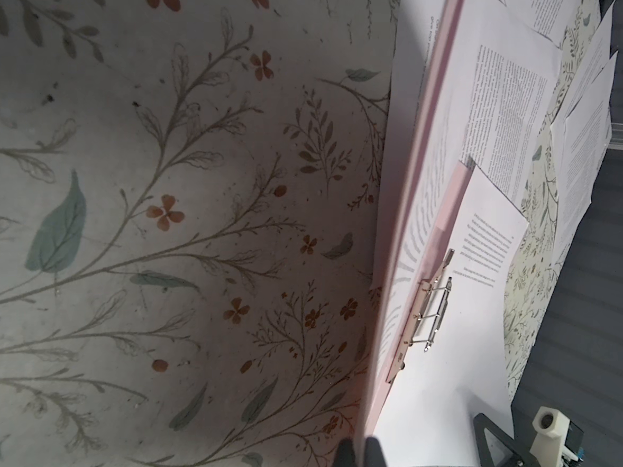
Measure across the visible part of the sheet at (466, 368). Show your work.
True span ≈ 32.1 cm
Edge pixels: (430, 465), (524, 218)
Apparent span = √((524 - 430)² + (465 - 218)²) = 264 px
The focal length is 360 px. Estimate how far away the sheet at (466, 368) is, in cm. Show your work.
Depth = focal length × true span / apparent span = 360 × 32.1 / 264 = 43.8 cm
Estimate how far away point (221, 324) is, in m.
0.188
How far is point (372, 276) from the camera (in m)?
0.273
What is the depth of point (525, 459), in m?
0.401
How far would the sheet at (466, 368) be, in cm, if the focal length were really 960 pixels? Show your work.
Depth = focal length × true span / apparent span = 960 × 32.1 / 264 = 116.7 cm
